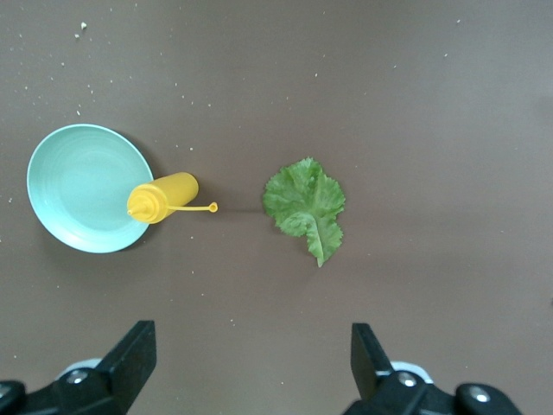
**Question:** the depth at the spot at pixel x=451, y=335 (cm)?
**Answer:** About 56.9 centimeters

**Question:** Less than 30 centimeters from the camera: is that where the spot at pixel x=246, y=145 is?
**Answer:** No

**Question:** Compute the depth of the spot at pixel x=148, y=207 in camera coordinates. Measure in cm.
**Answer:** About 37.5 centimeters

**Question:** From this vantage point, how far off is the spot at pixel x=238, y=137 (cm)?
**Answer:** About 50.6 centimeters

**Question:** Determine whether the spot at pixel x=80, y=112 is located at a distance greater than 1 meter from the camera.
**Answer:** No

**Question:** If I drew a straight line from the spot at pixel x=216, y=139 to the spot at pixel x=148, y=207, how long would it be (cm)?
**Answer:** About 17.6 centimeters

